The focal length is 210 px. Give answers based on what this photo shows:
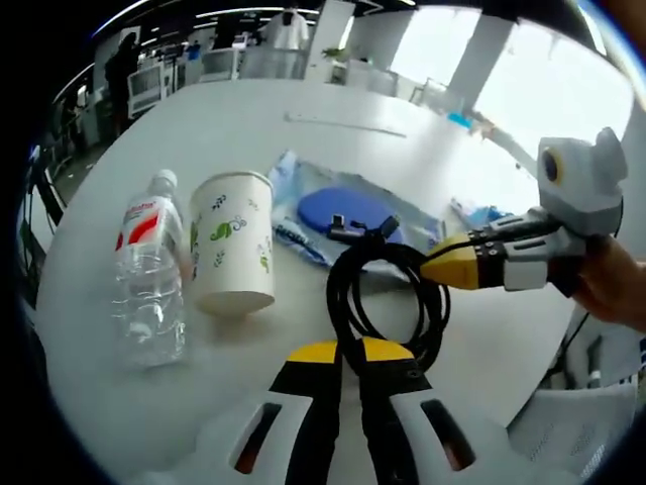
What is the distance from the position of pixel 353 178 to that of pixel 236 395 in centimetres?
24.8

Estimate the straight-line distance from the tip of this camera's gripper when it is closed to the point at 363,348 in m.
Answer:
0.032

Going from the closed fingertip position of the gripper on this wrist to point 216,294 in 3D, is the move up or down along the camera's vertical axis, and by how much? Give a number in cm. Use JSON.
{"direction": "up", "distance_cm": 2.7}

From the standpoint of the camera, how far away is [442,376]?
14.6cm

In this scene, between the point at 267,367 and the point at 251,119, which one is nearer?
the point at 267,367

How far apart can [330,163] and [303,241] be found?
16.0cm

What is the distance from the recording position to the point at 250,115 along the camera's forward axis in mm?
353

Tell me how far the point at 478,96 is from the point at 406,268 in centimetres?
294.9

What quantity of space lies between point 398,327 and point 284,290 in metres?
0.097

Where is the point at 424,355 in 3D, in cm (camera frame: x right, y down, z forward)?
(6.0, 7.9, 13.9)

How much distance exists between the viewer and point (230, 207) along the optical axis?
11.6 cm

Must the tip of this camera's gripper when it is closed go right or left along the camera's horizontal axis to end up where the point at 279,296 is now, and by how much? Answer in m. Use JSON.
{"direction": "left", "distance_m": 0.047}

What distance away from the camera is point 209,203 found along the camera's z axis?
11.5 cm

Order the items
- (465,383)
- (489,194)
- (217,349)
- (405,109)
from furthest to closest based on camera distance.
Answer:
(405,109)
(489,194)
(465,383)
(217,349)

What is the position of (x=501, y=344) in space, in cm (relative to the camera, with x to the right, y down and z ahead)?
(17.8, 10.6, 17.8)

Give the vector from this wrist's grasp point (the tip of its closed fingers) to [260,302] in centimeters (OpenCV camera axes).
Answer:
(-5.0, -1.7, 0.1)

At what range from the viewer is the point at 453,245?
0.497 ft

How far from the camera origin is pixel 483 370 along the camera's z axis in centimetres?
15.4

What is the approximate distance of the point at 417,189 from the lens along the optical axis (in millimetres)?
310

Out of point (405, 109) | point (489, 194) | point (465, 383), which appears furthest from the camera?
point (405, 109)

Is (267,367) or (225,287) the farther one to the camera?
(267,367)

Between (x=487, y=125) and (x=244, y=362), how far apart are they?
158.8 cm

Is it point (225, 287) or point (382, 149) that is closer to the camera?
point (225, 287)

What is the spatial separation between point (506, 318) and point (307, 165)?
12.34 inches

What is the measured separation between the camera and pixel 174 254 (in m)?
0.118

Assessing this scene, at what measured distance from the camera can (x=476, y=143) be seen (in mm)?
829

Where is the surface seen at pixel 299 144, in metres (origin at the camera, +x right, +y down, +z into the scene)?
(-0.071, -0.166, 0.306)
